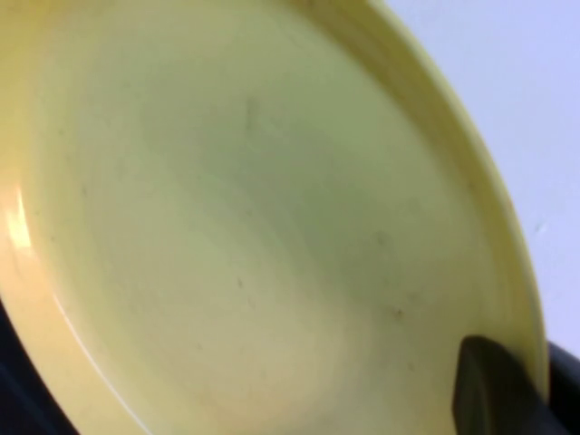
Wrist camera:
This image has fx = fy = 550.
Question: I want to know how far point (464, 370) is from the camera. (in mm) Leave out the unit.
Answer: 110

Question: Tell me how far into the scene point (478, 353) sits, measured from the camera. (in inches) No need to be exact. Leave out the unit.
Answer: 4

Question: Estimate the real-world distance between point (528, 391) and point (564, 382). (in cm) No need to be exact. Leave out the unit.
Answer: 1

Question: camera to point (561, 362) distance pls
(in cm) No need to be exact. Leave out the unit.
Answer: 10

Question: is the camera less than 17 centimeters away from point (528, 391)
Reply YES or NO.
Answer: YES

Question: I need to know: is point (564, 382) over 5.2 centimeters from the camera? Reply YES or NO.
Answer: YES

